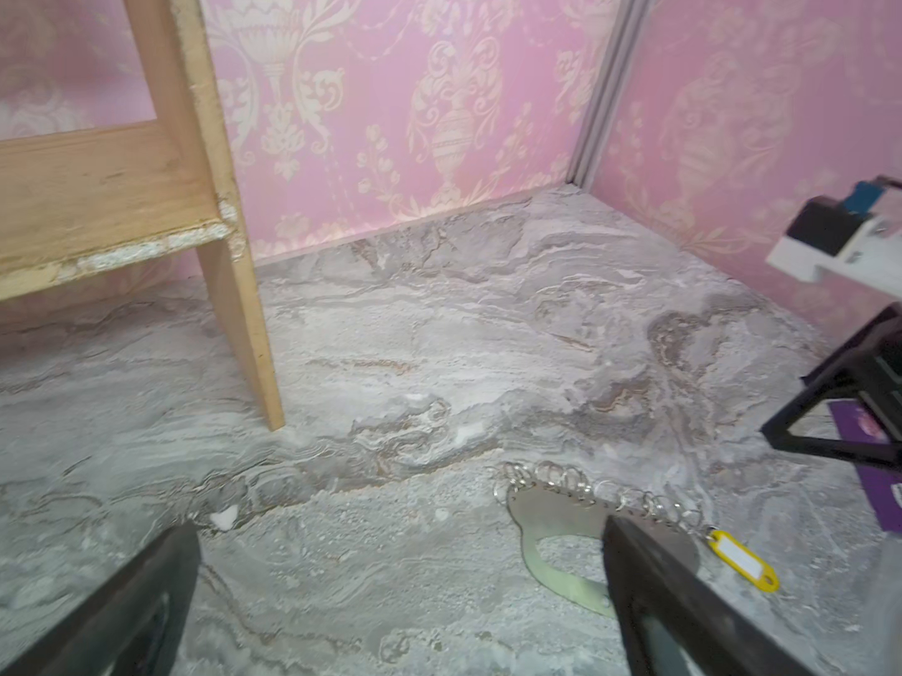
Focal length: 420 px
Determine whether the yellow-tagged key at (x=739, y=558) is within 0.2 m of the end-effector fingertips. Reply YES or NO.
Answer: NO
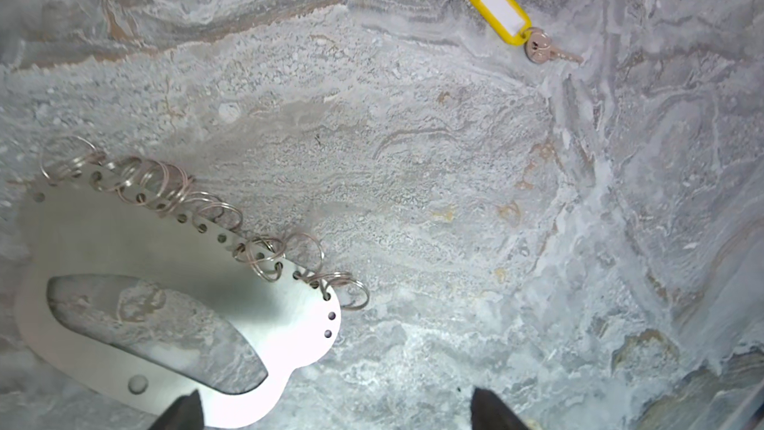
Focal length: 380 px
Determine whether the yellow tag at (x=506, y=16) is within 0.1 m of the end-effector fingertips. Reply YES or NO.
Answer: NO
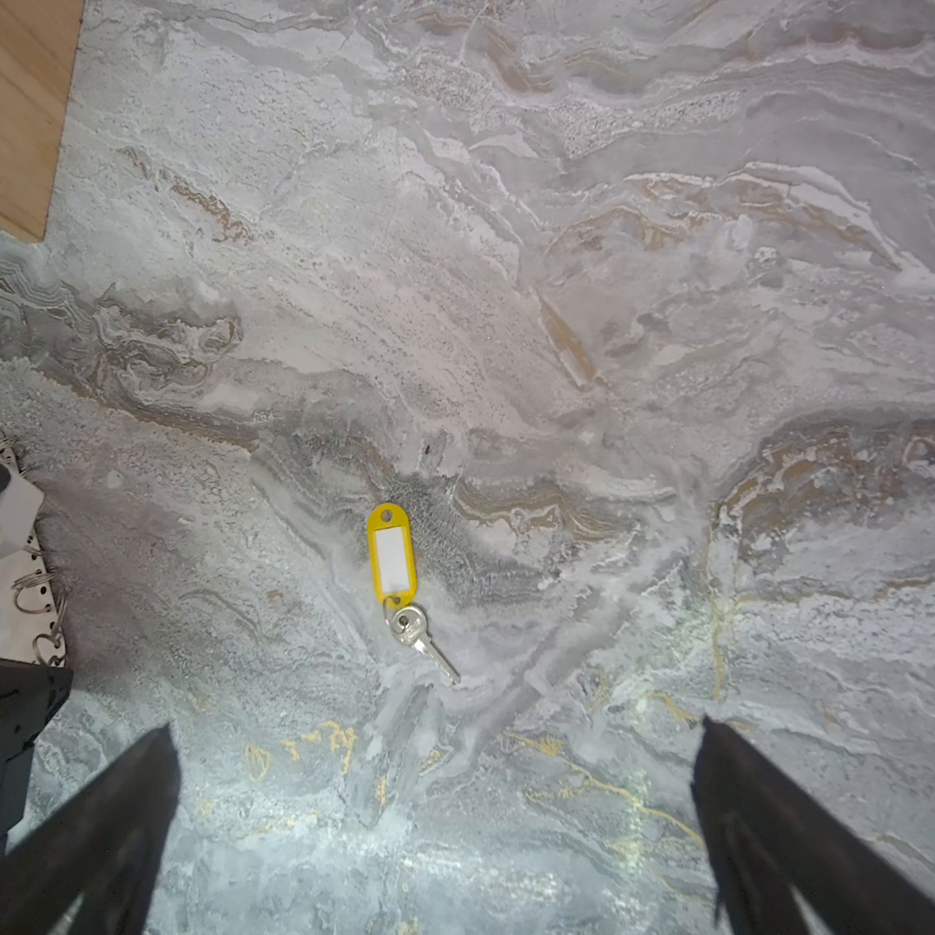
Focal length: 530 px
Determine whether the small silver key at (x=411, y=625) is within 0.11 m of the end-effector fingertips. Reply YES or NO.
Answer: NO
